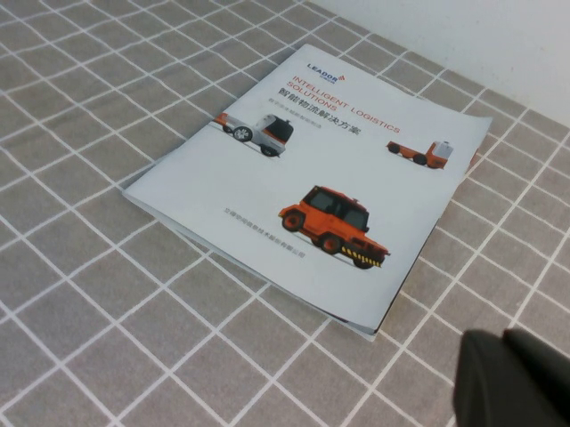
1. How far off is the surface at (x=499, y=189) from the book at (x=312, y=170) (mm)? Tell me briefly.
Measured in 3D, the distance from the book at (x=312, y=170) to the surface at (x=499, y=189) is 172 mm.
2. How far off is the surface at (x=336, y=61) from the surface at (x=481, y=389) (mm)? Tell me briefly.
Measured in 3D, the distance from the surface at (x=481, y=389) to the surface at (x=336, y=61) is 530 mm.
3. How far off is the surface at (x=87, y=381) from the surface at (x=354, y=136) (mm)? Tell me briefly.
Measured in 3D, the distance from the surface at (x=354, y=136) to the surface at (x=87, y=381) is 312 mm.
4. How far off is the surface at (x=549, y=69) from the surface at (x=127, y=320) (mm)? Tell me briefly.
Measured in 3D, the distance from the surface at (x=127, y=320) to the surface at (x=549, y=69) is 475 mm.
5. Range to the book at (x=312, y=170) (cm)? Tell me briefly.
Along the camera's viewing axis, the book at (x=312, y=170) is 46.4 cm out.
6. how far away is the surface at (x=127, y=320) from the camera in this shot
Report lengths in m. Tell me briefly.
The surface at (x=127, y=320) appears at a camera distance of 0.347 m.
